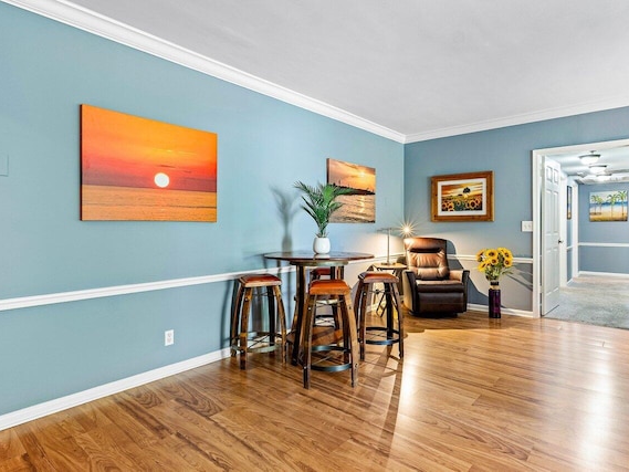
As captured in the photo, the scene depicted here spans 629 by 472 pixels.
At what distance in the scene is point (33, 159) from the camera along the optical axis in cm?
229

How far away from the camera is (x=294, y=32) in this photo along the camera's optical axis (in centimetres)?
264

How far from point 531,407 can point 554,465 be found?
610 millimetres

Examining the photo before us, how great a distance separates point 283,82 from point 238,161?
90cm

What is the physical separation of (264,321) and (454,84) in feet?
9.63

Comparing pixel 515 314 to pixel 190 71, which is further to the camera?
pixel 515 314

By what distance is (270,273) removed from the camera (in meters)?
3.59

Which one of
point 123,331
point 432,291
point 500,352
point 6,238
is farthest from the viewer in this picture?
point 432,291

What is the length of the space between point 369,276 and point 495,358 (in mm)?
1321

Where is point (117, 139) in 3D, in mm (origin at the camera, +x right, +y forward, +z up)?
(-1351, 2611, 663)

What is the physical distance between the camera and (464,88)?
368 cm

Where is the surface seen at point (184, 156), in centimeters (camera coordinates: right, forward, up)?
(-102, 296, 63)

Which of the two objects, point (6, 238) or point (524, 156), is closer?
point (6, 238)

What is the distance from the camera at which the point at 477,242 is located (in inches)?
199

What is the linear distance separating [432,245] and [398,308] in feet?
7.56

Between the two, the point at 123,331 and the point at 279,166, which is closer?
the point at 123,331

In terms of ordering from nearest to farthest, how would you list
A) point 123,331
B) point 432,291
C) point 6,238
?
1. point 6,238
2. point 123,331
3. point 432,291

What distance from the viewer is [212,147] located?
3.15m

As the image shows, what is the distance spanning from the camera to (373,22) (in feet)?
8.19

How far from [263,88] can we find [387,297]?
2.33m

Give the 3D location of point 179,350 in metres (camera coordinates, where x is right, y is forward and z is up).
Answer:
(-1.06, 2.97, -0.91)

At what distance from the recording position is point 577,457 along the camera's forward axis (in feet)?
5.89

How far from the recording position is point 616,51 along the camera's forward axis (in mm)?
2859
